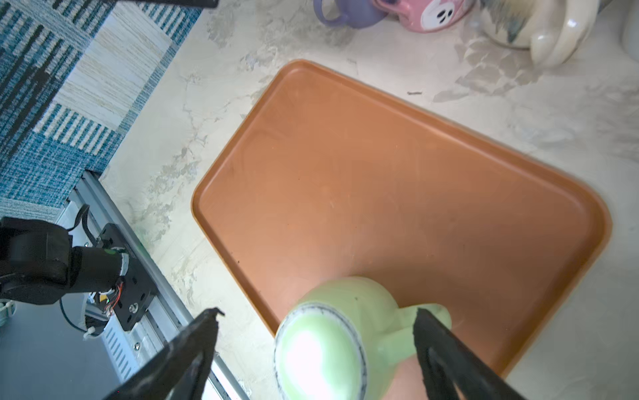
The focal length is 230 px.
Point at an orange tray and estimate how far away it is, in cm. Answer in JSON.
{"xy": [347, 185], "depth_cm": 25.7}
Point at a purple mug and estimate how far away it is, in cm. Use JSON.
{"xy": [360, 14], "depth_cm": 29.4}
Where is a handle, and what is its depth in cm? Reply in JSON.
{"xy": [396, 346], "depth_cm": 12.3}
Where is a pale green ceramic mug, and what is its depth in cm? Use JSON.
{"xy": [344, 334], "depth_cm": 11.9}
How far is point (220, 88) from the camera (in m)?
0.41
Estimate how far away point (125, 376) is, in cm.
31.2
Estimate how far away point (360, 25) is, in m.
0.31
